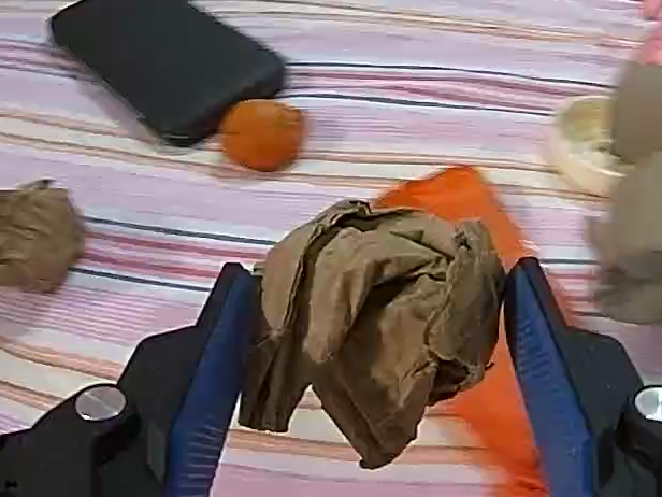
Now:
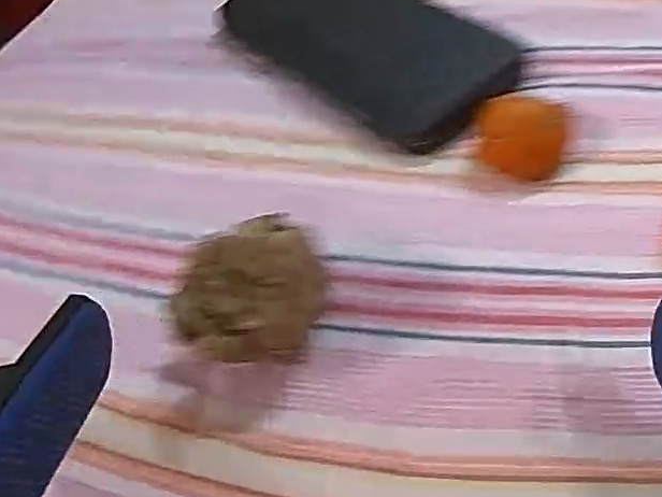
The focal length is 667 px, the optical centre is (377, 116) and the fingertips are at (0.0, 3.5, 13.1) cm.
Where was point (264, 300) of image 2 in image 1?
[24, 239]
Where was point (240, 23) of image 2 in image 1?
[63, 31]
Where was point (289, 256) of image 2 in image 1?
[48, 210]
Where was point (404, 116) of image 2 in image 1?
[171, 114]
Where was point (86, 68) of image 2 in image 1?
out of view
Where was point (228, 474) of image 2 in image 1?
out of view
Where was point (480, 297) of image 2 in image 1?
[201, 257]
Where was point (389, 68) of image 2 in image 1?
[168, 74]
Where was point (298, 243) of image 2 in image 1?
[57, 201]
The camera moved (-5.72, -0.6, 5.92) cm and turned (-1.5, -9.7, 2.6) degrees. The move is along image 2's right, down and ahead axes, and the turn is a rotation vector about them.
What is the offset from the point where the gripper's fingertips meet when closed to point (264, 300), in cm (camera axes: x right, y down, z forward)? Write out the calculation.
Same point in image 1: (24, 239)
Lens distortion: too large to triangulate
Depth ≈ 17.3 cm
Right of the camera ≈ -3.0 cm
Down from the camera ≈ 5.0 cm
From the fingertips = (right, down, depth) − fingertips = (-3.0, 5.0, 17.3) − (0.0, 3.5, 13.1) = (-3.0, 1.5, 4.2) cm
Between the fingers? no
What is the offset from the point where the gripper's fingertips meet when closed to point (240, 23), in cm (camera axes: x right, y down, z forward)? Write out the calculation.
Same point in image 1: (63, 31)
Lens distortion: too large to triangulate
Depth ≈ 33.4 cm
Right of the camera ≈ -7.0 cm
Down from the camera ≈ -4.8 cm
From the fingertips = (right, down, depth) − fingertips = (-7.0, -4.8, 33.4) − (0.0, 3.5, 13.1) = (-7.0, -8.3, 20.3) cm
Between the fingers? no
